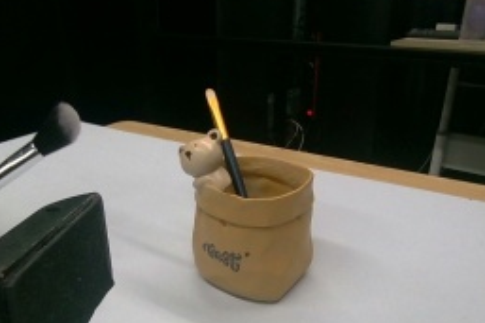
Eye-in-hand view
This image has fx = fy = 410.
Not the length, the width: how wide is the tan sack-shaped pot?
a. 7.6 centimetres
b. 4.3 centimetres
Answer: a.
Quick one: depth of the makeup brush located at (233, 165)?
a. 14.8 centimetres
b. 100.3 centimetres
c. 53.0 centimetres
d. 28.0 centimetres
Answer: d.
